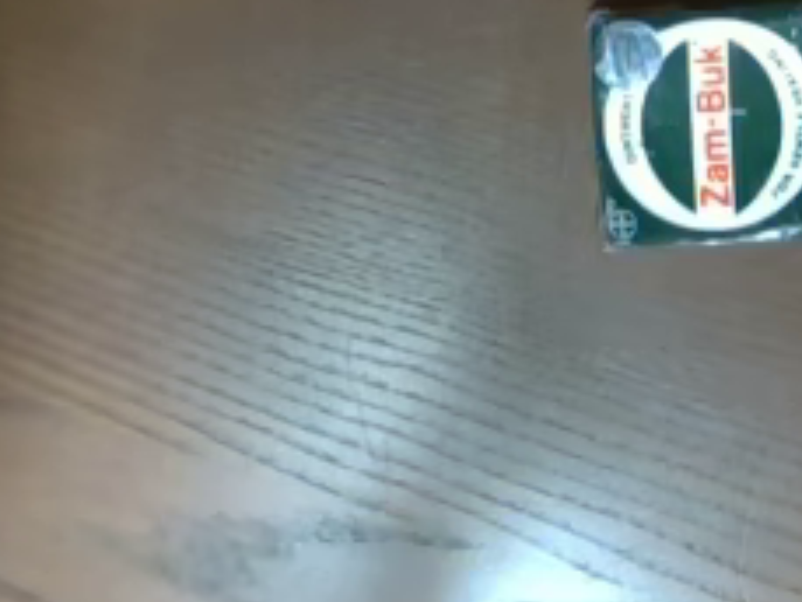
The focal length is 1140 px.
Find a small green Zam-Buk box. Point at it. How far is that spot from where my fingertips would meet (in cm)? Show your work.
Where the fingertips would meet: at (383, 539), depth ≈ 9.5 cm
Small green Zam-Buk box: at (716, 82), depth ≈ 29.2 cm
Ahead = object depth - fingertip depth = 29.2 - 9.5 = 19.7 cm
Right of the fingertips ≈ 8.3 cm
Down from the fingertips ≈ -4.8 cm
Total distance = √(ahead² + right² + down²) = √(19.7² + 8.3² + (-4.8)²) = 21.9 cm
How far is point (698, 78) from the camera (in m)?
0.292
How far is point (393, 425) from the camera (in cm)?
34.8
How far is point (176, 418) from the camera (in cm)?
36.1
